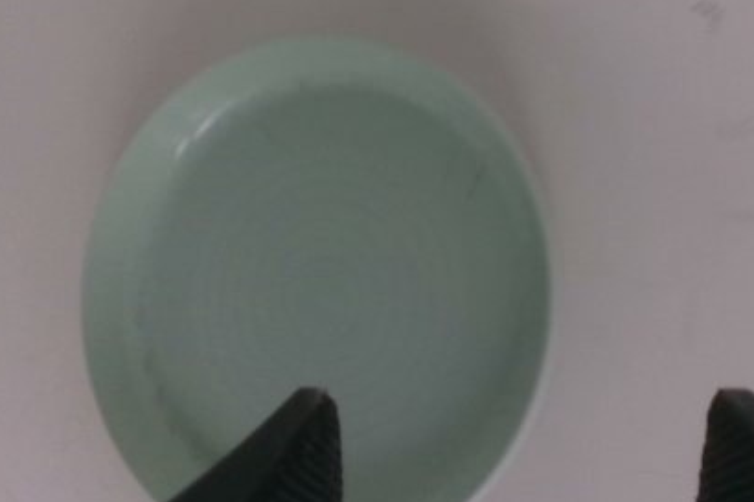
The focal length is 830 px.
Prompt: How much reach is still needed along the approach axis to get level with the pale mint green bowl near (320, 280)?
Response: 19.2 centimeters.

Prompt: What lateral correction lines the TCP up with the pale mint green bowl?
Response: 6.7 centimeters left.

